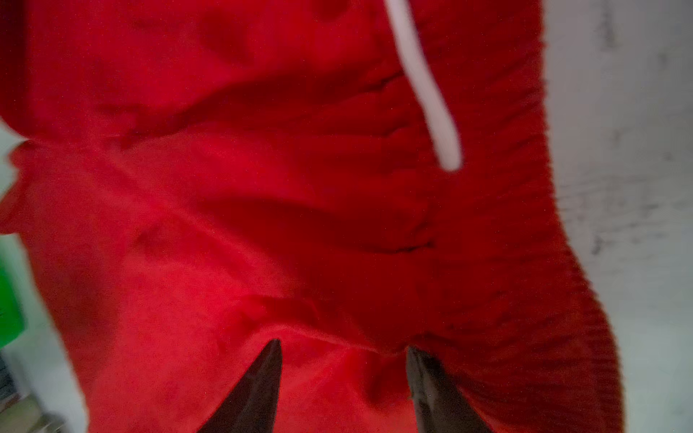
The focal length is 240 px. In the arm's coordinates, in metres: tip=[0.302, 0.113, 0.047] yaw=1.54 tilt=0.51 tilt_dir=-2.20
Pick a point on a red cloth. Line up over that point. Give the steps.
Red cloth: at (242, 182)
Spot straight below the gripper: (359, 323)
Gap right in the image ≈ -0.060 m
Gap up in the image ≈ 0.059 m
Image right, in the arm's axes = (cos(yaw), sin(yaw)) = (cos(1.54), sin(1.54)) = (0.031, 1.000)
Image up, in the arm's axes = (-sin(yaw), cos(yaw)) = (-1.000, 0.031)
Move = gap right · image right + gap up · image up = -0.060 · (0.031, 1.000) + 0.059 · (-1.000, 0.031) = (-0.061, -0.058) m
Goal = tip + move = (0.302, 0.113) + (-0.061, -0.058) = (0.241, 0.055) m
Length of the move = √((-0.061)² + (-0.058)²) = 0.084 m
Lined up already (within 0.02 m)? 0.084 ≥ 0.02, so no
